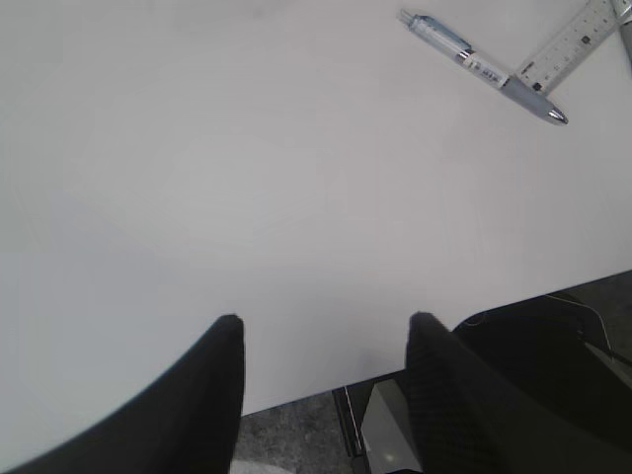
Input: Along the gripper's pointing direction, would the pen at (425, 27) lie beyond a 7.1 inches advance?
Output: Yes
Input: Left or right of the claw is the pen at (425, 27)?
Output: I'm going with right.
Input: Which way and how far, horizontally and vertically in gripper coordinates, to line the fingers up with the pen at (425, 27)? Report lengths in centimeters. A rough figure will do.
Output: The sideways and vertical offset from the gripper's axis to the pen at (425, 27) is 8 centimeters to the right and 8 centimeters up.
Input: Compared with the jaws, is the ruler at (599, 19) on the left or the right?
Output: Hmm, right.
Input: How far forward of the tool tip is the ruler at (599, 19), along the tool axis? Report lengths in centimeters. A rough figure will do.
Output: Still 30 centimeters.
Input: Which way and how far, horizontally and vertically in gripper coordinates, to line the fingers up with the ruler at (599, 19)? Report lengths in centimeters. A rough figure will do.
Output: It's 21 centimeters to the right and 8 centimeters up in the gripper's frame.
